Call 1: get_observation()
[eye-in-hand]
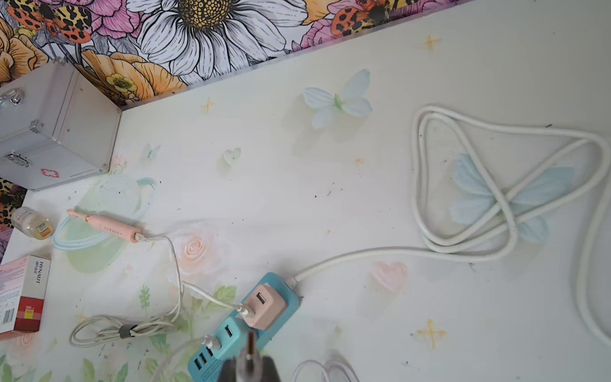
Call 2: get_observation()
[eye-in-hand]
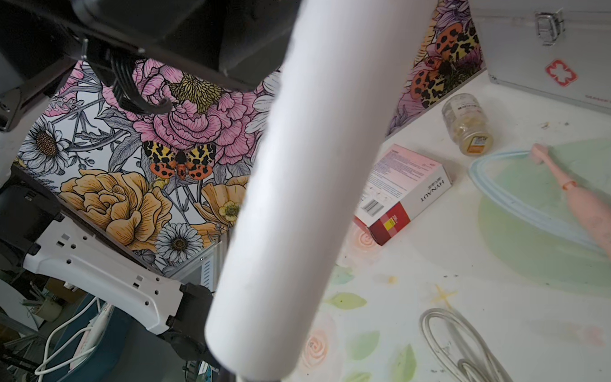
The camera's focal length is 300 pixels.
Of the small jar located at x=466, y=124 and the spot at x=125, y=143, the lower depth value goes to the small jar located at x=466, y=124.
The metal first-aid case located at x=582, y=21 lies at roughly 39.1 centimetres from the camera.
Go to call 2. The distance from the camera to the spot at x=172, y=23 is 7.8 centimetres.
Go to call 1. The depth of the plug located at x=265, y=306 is 32.0 centimetres.
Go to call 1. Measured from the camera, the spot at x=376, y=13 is 53.9 centimetres away.
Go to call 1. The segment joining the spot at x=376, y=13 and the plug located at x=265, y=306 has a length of 47.1 centimetres.
